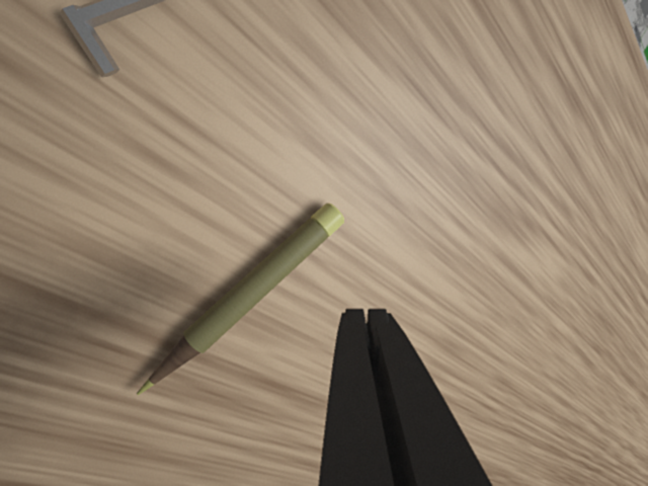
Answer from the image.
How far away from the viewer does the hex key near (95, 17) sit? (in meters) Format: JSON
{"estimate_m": 0.119}
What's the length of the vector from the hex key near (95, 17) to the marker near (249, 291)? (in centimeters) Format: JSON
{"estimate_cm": 11.7}
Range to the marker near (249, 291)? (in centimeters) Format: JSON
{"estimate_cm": 15.9}
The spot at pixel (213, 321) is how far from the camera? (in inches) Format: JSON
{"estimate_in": 6.1}
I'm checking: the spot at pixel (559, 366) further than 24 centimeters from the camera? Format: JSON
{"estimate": true}
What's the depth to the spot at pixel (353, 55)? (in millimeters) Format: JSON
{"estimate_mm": 166}
